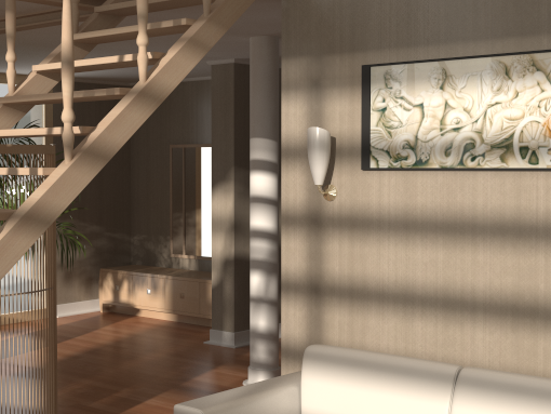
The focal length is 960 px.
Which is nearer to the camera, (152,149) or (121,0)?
(121,0)

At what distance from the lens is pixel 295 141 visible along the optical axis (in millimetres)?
4789

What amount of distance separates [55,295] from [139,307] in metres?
4.28

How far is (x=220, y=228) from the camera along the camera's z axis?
8.09 meters

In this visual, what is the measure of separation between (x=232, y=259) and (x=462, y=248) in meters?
3.94

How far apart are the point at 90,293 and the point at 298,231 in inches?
216

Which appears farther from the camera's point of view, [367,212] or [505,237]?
[367,212]

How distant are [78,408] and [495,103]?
3.30 m

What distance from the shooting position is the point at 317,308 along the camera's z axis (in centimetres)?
474

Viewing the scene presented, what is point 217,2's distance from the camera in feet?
14.7

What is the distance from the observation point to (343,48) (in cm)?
460

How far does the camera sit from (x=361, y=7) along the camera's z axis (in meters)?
4.53

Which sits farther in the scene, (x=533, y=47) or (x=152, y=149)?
(x=152, y=149)

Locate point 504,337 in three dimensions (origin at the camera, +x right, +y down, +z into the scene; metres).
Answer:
(0.96, 0.55, 4.17)

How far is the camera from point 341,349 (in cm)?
418

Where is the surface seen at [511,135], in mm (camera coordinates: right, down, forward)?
(976, -297, 4098)

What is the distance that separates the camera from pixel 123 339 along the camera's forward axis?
326 inches

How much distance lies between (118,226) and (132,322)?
4.38ft

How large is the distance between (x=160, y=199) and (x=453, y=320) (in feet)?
19.9

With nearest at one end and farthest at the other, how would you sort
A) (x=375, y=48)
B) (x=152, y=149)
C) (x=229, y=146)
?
(x=375, y=48)
(x=229, y=146)
(x=152, y=149)

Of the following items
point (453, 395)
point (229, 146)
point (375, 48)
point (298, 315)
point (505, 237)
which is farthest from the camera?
point (229, 146)

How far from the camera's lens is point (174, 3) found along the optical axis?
4.81 metres

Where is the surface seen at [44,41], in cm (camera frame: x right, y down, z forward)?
(-162, -117, 663)
